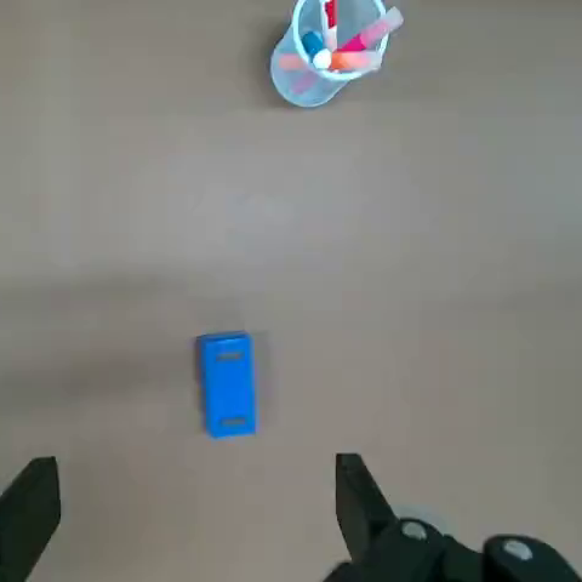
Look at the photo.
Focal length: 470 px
How much reach is still needed along the approach axis to get level with the cup at (x=320, y=74), in centimetres?
=> roughly 30.0 cm
How much reach is still needed along the approach axis to get level with the eraser at (x=230, y=384), in centimetres?
=> roughly 33.8 cm
Relative to the TCP, is the eraser at (x=230, y=384) off to the right?
=> yes
